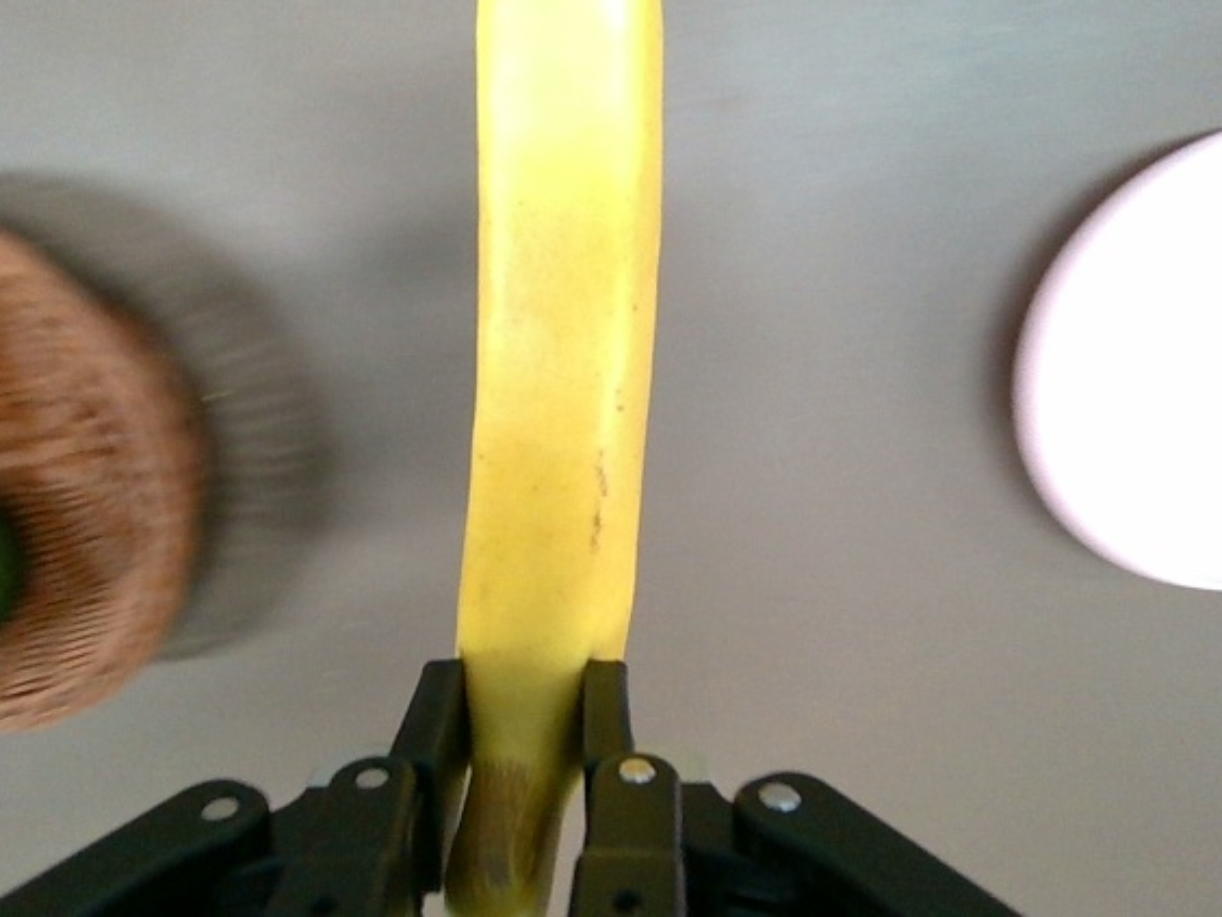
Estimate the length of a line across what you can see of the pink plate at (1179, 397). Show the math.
True size ≈ 17.2 cm
Edges: (1139, 174), (1139, 573)
Size in pixels = 573 - 174 = 399 px
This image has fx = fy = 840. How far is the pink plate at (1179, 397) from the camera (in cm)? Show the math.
Distance from the camera = focal length * true size / size in pixels = 840 * 17.2 / 399 = 36.2 cm
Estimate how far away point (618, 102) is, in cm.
14.4
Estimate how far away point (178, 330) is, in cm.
39.5
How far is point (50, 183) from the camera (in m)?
0.380
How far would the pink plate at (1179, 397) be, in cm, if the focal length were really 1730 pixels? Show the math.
Distance from the camera = focal length * true size / size in pixels = 1730 * 17.2 / 399 = 74.6 cm
